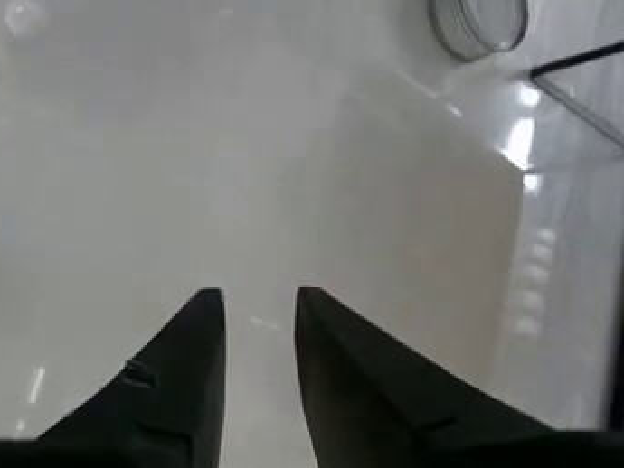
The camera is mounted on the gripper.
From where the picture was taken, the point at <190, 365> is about 0.073 metres away.
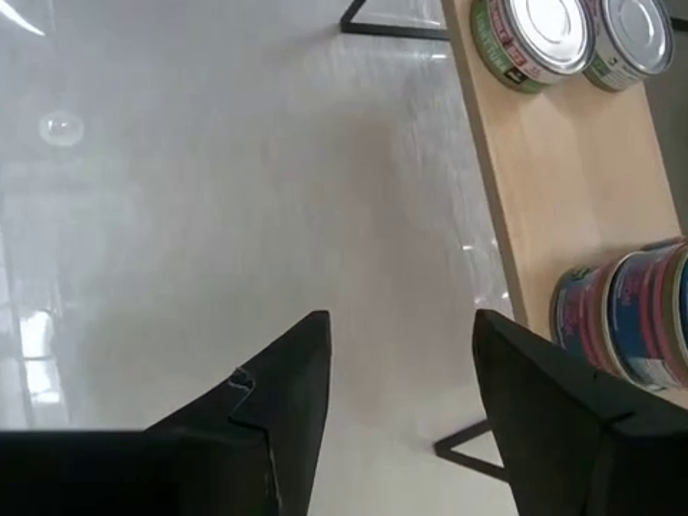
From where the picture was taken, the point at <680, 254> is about 0.238 metres away.
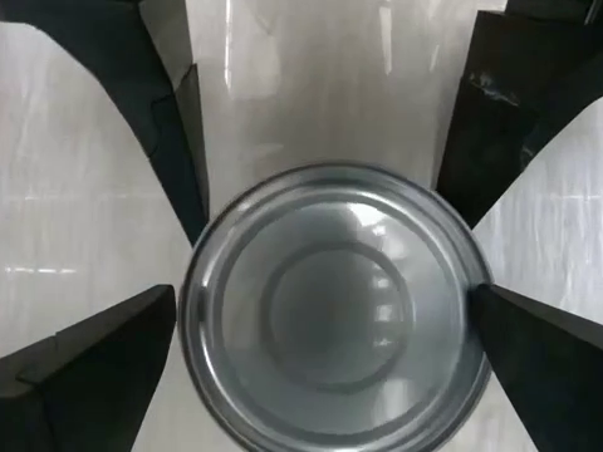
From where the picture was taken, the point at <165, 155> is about 0.098 metres away.
